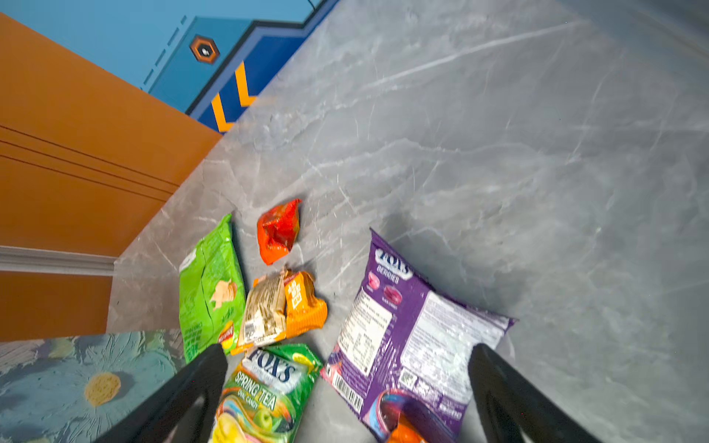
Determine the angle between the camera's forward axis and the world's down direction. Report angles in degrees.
35°.
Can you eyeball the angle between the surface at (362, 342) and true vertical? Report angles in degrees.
81°.
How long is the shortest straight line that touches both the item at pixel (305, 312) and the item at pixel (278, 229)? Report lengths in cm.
2.3 centimeters.
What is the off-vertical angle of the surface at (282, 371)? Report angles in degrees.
46°.
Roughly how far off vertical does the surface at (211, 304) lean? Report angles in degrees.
80°.
